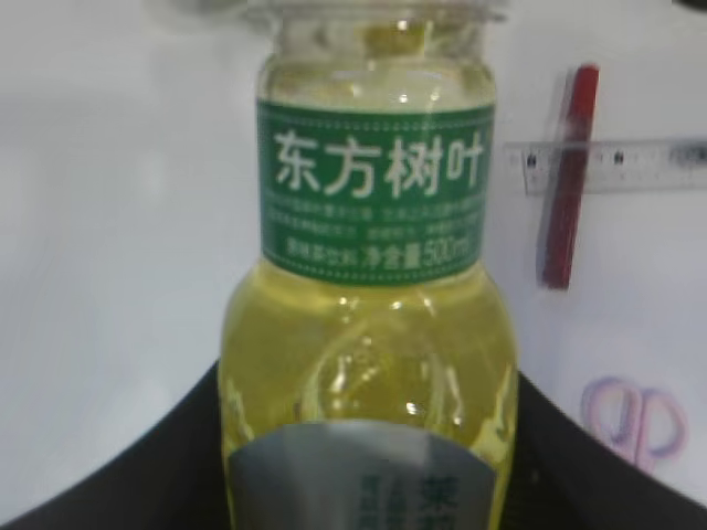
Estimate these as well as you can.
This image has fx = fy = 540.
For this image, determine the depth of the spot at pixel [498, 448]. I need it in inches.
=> 3.8
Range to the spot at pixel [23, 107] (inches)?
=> 11.8
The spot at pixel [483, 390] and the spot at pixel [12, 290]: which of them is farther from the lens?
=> spot at pixel [12, 290]
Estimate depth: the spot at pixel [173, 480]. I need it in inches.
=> 2.8
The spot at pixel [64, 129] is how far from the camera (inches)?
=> 11.7
